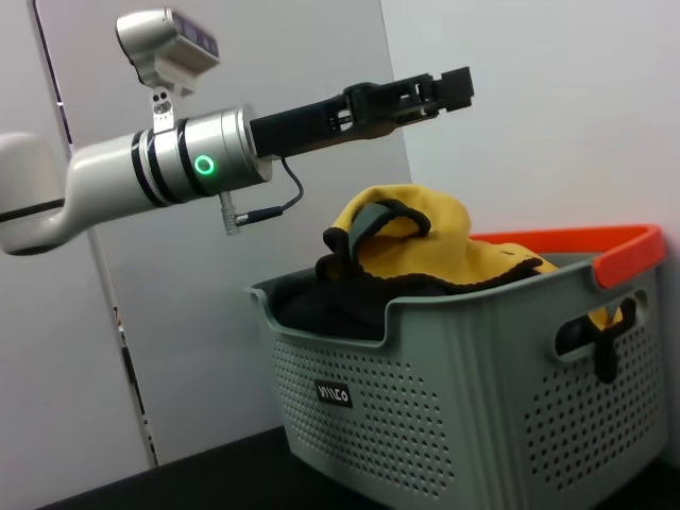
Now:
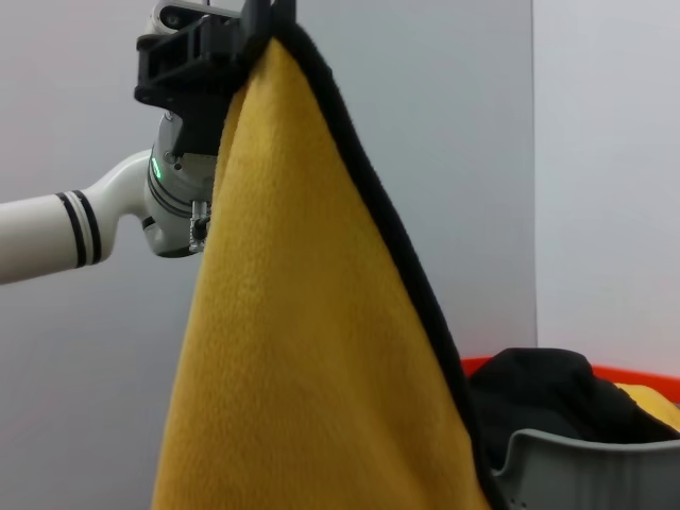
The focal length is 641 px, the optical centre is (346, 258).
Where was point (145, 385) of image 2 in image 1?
[38, 343]
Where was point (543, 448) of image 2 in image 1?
[413, 310]
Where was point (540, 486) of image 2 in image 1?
[417, 344]
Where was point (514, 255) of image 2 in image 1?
[384, 147]
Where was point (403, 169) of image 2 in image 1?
[258, 78]
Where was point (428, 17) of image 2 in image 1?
out of view
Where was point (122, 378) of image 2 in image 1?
[13, 341]
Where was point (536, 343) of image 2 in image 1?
hidden
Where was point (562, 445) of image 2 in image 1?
[428, 303]
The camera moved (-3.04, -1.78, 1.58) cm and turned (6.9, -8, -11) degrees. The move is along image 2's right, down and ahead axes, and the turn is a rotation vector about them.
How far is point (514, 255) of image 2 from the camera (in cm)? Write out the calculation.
Match in image 1: (384, 147)
Lens distortion: small
Corrected for the turn = (384, 147) rotated by (-6.9, 8, 11) degrees = (487, 241)
Parallax in x = 487 - 514 = -27 px
Pixels from centre = 487 - 346 = 141 px
Depth = (focal length * move right - pixels from centre * move ahead) / parallax = (641 * (-3.04) - 141 * 1.58) / (-27) = (-1948.64 - 222.78) / (-27) = -2171.42 / (-27) = 80.4 cm
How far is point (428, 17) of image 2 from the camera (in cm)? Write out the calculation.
Match in image 1: out of view, so can't triangulate
Depth: about 78.8 cm
